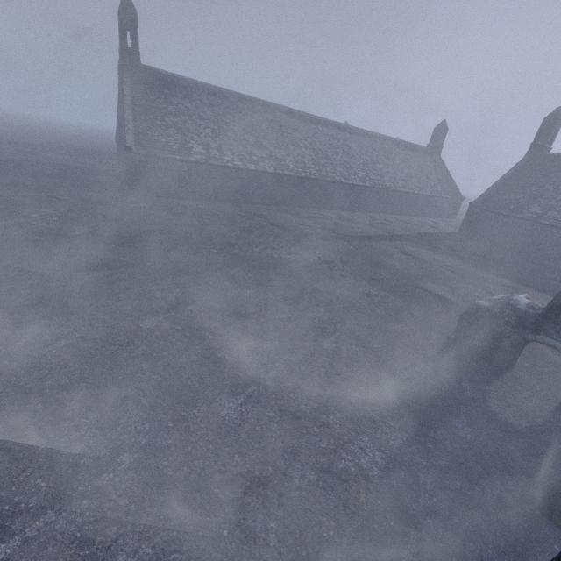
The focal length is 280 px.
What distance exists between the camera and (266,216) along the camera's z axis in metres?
21.3

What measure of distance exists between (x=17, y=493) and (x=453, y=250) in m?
25.1

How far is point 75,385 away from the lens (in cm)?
512

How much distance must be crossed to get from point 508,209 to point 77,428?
34.8 m

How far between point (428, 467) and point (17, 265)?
39.0 ft

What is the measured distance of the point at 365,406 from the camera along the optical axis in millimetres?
5828

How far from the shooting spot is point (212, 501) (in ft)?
12.5

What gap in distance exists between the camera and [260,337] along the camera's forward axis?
739cm

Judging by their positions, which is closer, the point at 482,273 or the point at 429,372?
the point at 429,372

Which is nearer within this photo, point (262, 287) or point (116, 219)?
point (262, 287)

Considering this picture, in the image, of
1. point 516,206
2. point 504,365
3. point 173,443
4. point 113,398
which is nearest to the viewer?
point 173,443

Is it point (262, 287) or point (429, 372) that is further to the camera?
point (262, 287)

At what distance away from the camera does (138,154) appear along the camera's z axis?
19.6 metres

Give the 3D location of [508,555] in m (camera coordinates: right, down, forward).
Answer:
(3.12, 3.75, 3.83)

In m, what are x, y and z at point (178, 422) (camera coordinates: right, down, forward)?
(-1.74, 2.43, 4.79)

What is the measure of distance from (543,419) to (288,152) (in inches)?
1043

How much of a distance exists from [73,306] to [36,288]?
147 cm

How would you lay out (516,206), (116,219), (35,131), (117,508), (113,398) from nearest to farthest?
(117,508) → (113,398) → (116,219) → (516,206) → (35,131)

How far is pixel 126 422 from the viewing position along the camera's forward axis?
15.3 ft

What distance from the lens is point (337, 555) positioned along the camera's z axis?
352 centimetres

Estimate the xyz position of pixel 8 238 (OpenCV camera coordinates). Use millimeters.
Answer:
(-9946, -1521, 10250)

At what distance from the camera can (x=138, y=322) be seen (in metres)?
7.11

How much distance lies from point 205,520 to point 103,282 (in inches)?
287
